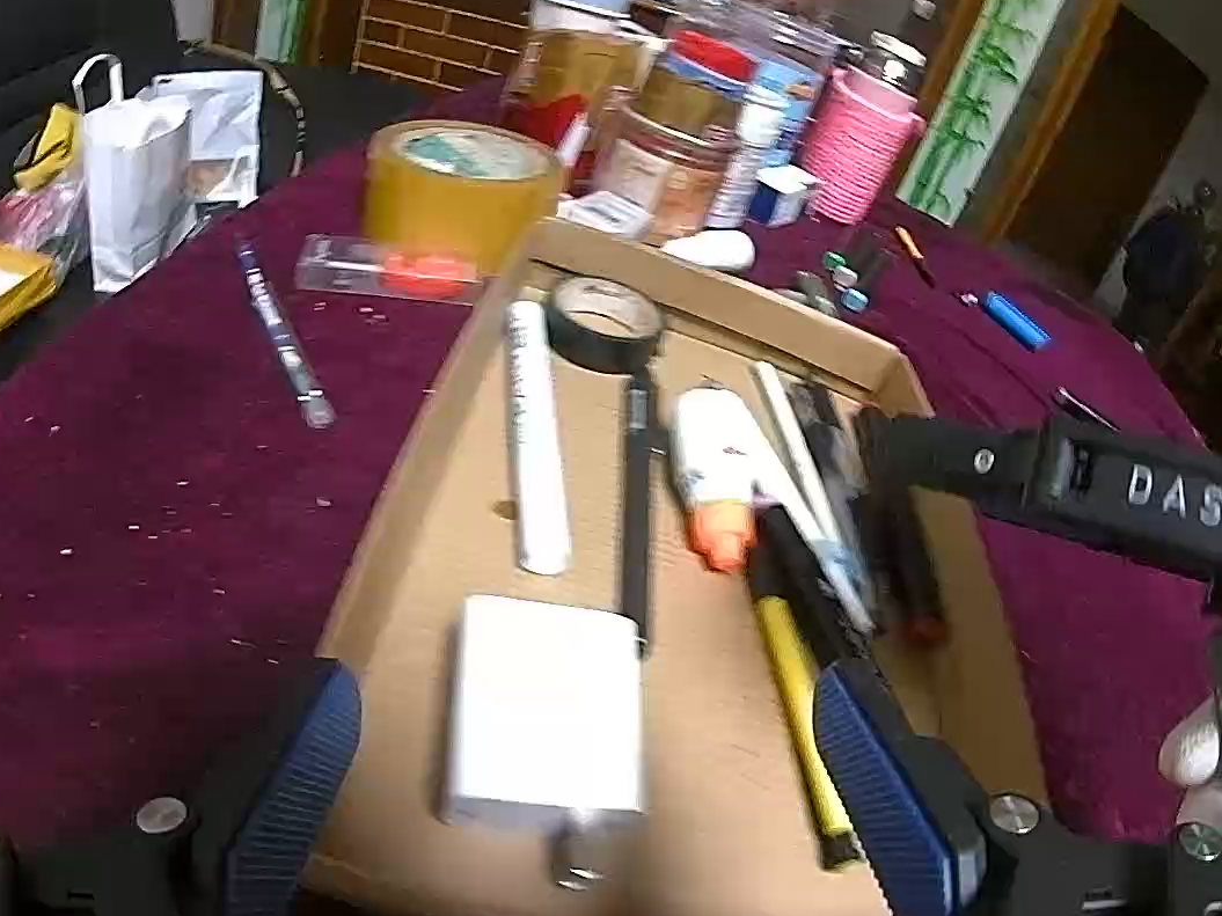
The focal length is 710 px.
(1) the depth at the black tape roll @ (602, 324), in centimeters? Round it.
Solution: Approx. 32 centimeters
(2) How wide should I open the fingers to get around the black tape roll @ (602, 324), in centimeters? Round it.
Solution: Approx. 5 centimeters
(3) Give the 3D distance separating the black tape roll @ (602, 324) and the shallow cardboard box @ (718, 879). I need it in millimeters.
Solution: Approx. 234 millimeters
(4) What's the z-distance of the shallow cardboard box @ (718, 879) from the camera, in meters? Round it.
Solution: Approx. 0.17 meters
